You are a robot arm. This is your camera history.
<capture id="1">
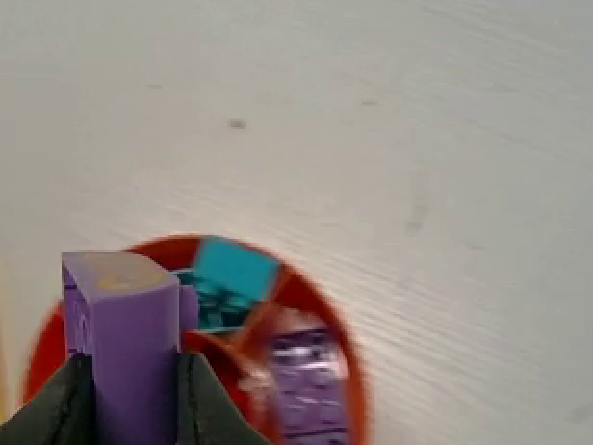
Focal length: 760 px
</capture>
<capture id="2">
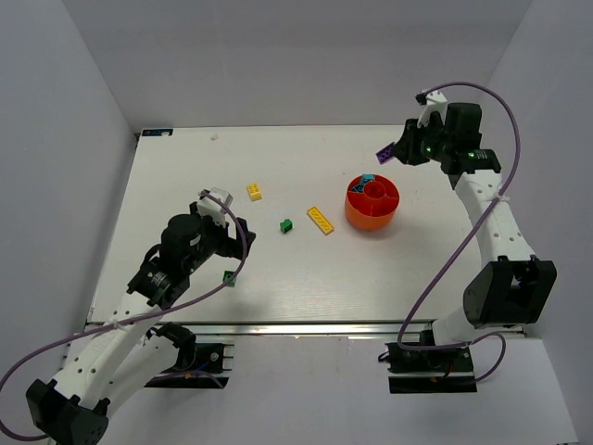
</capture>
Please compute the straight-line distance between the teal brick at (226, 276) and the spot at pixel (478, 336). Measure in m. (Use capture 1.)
0.154 m
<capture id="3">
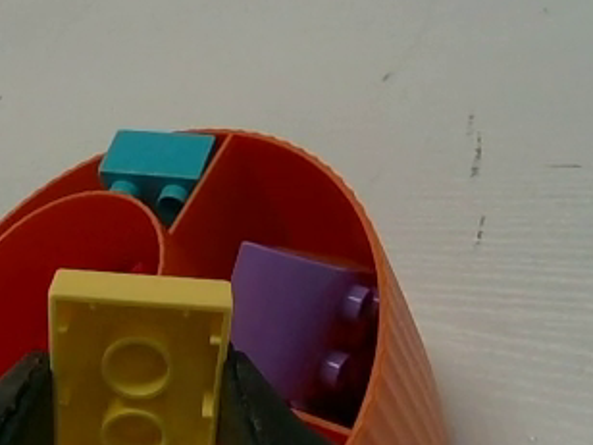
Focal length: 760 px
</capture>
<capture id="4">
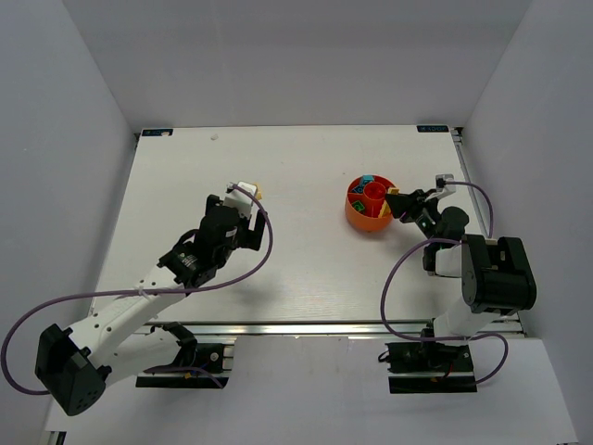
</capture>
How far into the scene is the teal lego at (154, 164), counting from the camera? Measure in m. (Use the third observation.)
0.220 m
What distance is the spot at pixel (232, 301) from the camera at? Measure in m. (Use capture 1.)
0.316 m
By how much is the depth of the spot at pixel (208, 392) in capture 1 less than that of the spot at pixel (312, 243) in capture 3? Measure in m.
0.105 m
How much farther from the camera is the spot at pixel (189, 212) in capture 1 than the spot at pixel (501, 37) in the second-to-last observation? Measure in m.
0.076 m
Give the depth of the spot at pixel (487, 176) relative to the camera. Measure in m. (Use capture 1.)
0.425 m
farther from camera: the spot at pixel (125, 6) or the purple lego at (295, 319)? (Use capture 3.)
The spot at pixel (125, 6)
